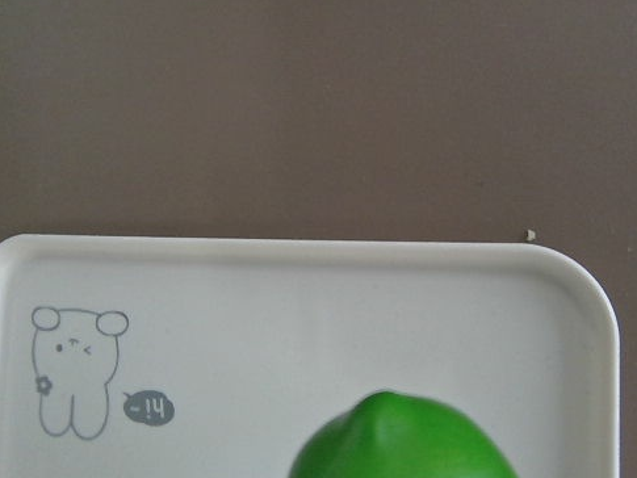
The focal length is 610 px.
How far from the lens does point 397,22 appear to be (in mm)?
263

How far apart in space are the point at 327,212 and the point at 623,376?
135mm

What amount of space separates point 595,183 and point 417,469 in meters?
0.135

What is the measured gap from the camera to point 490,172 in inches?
9.57

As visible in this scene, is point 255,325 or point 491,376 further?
point 255,325

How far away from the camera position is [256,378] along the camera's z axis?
0.272 m

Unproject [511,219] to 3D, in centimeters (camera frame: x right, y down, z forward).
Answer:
(7.7, -0.8, 23.9)

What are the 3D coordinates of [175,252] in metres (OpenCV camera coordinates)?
(-0.067, 0.007, 0.292)

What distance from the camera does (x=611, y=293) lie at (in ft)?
0.732

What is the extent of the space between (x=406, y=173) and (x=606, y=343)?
103 millimetres

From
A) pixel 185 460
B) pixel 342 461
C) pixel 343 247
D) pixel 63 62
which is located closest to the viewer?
pixel 342 461

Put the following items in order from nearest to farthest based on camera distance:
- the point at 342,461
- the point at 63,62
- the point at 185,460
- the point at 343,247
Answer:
1. the point at 342,461
2. the point at 343,247
3. the point at 185,460
4. the point at 63,62

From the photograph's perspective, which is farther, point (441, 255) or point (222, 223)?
point (222, 223)

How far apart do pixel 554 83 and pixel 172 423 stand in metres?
0.224

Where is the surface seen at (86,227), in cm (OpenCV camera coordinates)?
(-11.8, -0.6, 31.6)

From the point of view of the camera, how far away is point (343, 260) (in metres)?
0.261

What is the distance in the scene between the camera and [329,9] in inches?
10.84

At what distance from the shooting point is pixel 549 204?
0.234m

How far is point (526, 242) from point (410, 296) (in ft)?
0.168

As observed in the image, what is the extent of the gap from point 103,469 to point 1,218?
14.4 cm

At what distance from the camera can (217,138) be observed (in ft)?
0.957

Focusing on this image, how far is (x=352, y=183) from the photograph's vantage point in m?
0.265

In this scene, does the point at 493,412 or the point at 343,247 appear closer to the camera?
the point at 493,412
